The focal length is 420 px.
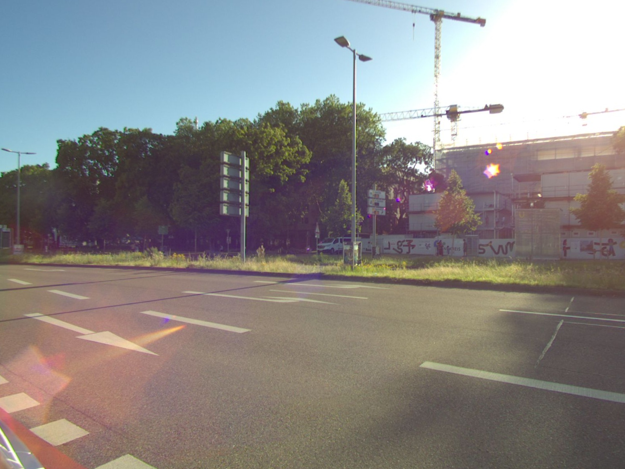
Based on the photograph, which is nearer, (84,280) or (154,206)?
(84,280)

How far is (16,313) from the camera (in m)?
8.86

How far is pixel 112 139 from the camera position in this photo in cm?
6884

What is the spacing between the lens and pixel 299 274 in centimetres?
1472

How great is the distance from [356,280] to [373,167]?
2359 inches

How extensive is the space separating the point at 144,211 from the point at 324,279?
4206 centimetres

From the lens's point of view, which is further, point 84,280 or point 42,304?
point 84,280

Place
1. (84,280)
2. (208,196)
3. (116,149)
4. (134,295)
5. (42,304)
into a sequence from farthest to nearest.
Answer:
(116,149)
(208,196)
(84,280)
(134,295)
(42,304)

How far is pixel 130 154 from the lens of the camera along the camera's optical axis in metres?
60.5

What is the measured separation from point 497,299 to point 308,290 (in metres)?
4.80

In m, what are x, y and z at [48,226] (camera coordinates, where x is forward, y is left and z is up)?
(76.55, 46.92, 1.45)

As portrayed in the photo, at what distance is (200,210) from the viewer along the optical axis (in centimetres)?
4492

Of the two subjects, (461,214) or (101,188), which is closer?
(461,214)

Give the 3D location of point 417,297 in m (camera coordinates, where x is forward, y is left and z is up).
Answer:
(9.77, -2.49, -1.46)

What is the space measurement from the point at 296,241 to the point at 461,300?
228 ft

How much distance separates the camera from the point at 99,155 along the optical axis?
69.0m

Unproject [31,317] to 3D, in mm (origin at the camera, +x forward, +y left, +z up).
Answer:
(8350, 5438, -1557)

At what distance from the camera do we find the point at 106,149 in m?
69.3

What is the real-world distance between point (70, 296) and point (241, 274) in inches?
247

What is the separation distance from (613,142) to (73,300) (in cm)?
7406

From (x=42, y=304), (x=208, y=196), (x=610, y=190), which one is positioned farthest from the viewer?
(x=208, y=196)

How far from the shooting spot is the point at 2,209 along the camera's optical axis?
75338 millimetres

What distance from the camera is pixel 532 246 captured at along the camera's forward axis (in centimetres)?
3399
